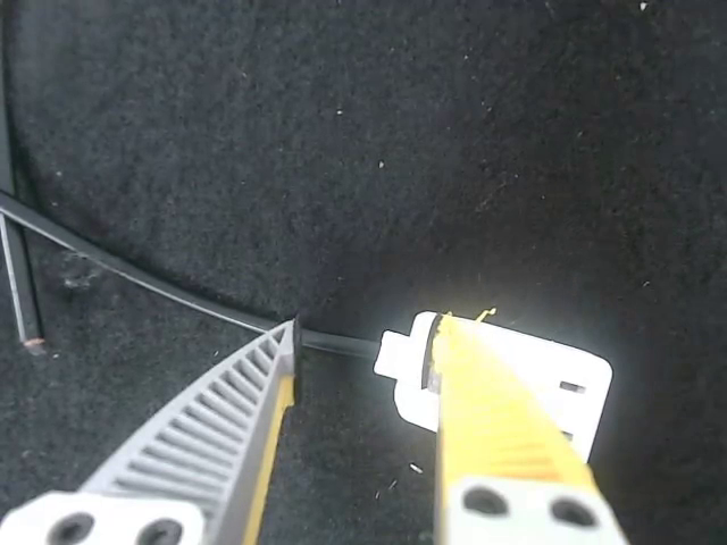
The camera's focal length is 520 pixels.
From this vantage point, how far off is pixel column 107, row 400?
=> 5.5 in
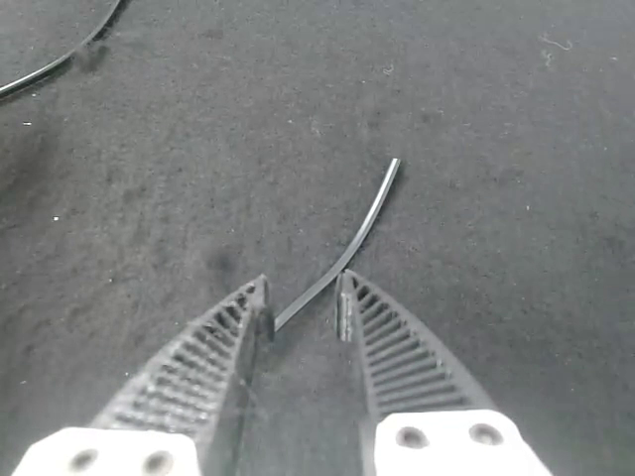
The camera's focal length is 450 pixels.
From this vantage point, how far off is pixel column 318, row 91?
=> 9.6 in
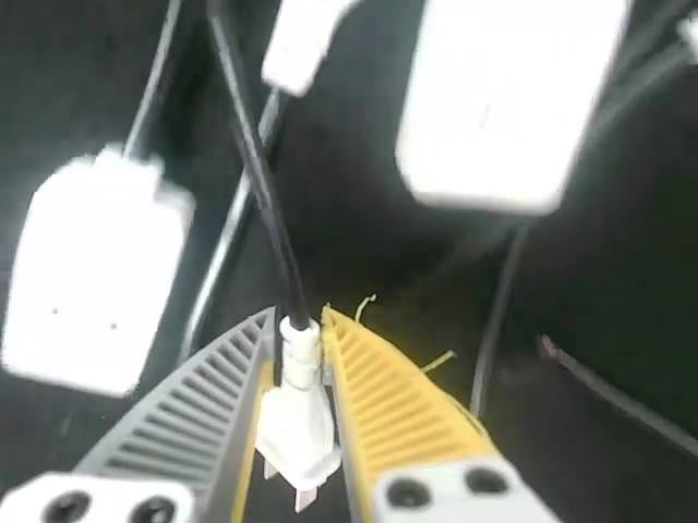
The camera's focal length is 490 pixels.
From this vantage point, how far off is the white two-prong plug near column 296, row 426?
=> 5.1 in
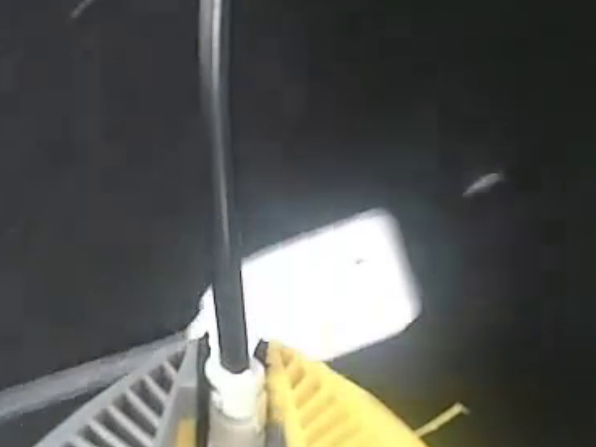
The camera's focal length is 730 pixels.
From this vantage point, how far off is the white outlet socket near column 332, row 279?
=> 8.3 in
